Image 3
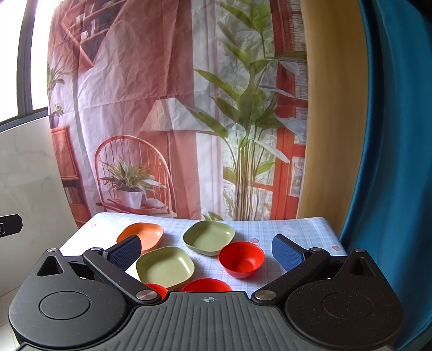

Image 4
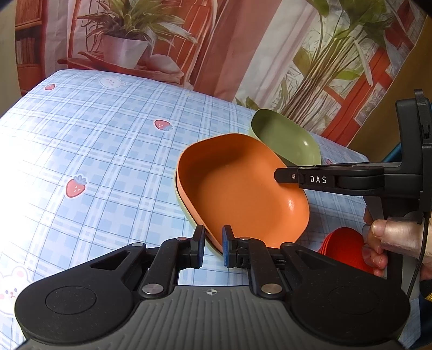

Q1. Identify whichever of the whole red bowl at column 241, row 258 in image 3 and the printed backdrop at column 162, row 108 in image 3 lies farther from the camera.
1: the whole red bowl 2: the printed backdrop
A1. 2: the printed backdrop

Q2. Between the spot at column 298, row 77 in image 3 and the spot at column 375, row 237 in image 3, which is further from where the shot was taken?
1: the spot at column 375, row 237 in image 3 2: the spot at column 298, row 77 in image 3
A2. 2: the spot at column 298, row 77 in image 3

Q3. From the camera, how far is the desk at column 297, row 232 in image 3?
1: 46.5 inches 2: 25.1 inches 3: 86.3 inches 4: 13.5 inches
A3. 2: 25.1 inches

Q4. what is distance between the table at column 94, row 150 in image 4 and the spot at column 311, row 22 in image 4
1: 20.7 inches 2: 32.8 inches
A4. 1: 20.7 inches

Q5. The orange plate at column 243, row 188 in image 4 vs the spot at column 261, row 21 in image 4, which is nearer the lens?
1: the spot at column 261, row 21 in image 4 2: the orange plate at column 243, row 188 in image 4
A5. 2: the orange plate at column 243, row 188 in image 4

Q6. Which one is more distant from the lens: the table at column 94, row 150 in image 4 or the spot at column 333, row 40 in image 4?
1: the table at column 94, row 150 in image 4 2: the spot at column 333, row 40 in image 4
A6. 2: the spot at column 333, row 40 in image 4

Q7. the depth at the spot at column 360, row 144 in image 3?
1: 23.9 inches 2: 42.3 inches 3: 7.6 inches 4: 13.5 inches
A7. 1: 23.9 inches

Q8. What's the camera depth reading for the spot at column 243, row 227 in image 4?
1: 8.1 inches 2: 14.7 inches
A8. 1: 8.1 inches

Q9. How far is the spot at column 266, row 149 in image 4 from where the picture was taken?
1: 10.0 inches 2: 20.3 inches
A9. 1: 10.0 inches

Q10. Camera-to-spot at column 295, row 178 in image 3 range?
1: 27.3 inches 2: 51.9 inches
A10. 1: 27.3 inches

